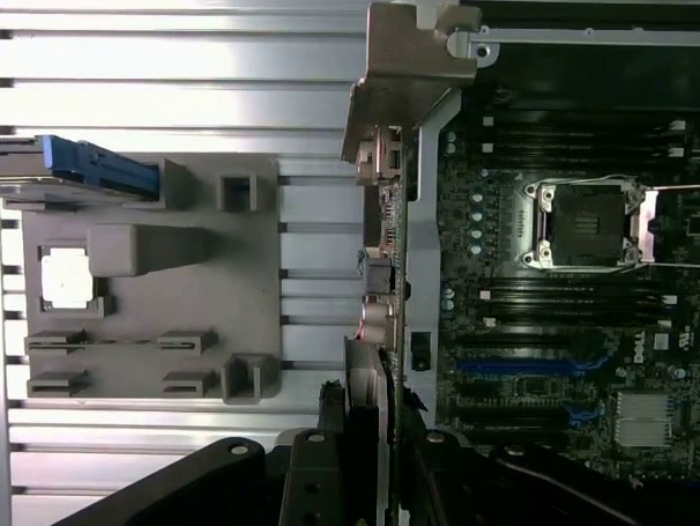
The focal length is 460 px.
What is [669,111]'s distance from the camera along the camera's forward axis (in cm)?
35.4

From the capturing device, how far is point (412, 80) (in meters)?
0.10

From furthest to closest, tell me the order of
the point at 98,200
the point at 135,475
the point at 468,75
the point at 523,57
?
1. the point at 135,475
2. the point at 98,200
3. the point at 523,57
4. the point at 468,75

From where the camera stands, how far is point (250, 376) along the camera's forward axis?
38.5cm

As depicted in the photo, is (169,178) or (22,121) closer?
(169,178)

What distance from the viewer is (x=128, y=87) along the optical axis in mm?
383

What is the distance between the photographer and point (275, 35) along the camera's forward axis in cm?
37.9

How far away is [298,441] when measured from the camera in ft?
0.34

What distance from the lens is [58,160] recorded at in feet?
0.74

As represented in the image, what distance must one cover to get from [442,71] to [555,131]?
303mm

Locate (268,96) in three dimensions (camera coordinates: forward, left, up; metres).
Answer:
(0.382, 0.069, 0.140)

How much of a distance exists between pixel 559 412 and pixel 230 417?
28.1 cm

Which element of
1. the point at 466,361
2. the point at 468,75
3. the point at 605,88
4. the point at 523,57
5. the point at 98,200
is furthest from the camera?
the point at 466,361

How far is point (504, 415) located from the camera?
1.239 feet

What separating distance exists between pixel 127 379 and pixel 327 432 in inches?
13.42

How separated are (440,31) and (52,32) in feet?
1.38

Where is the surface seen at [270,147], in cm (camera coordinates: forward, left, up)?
(38.5, 6.7, 9.8)

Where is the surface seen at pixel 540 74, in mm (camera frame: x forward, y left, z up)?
(278, -116, 115)

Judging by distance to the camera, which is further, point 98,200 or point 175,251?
point 98,200

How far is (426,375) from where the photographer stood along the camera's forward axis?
22.4 cm

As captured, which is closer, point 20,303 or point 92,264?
point 92,264

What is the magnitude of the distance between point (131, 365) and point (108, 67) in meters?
0.26

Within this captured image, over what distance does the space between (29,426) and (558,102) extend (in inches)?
20.59
